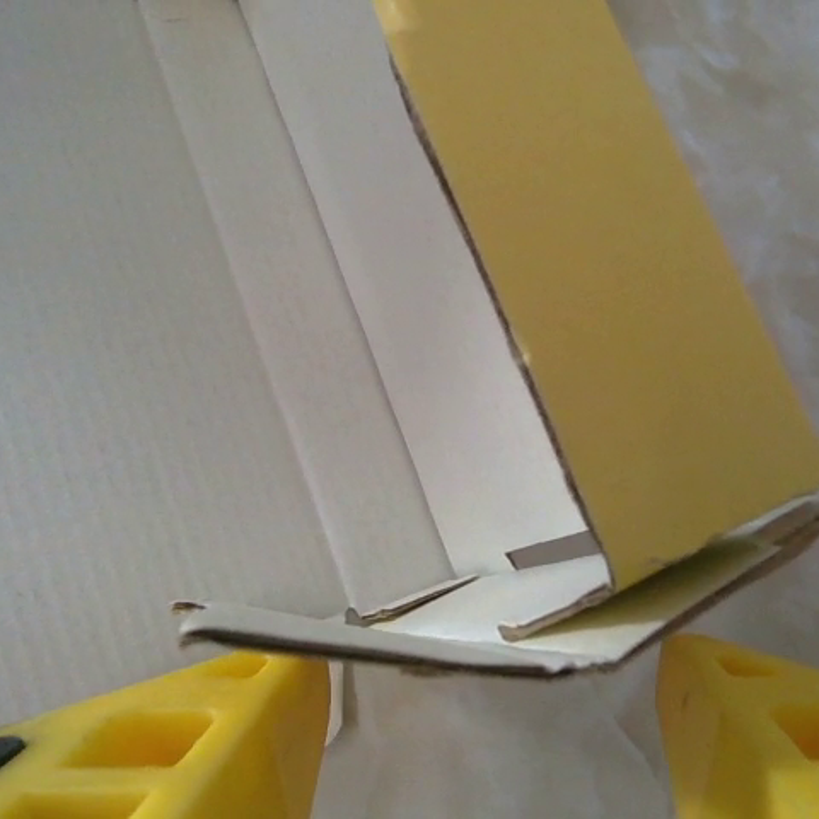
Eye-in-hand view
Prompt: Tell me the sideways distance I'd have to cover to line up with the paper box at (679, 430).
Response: Roughly 0.7 inches to the right for the paper box at (679, 430).

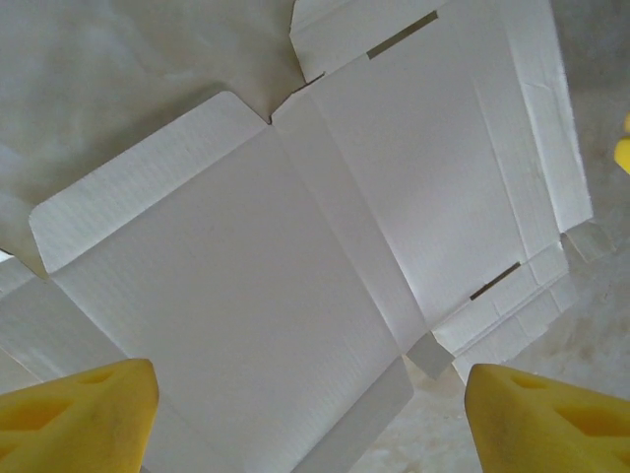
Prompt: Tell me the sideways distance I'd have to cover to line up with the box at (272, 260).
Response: Roughly 0.9 inches to the left for the box at (272, 260).

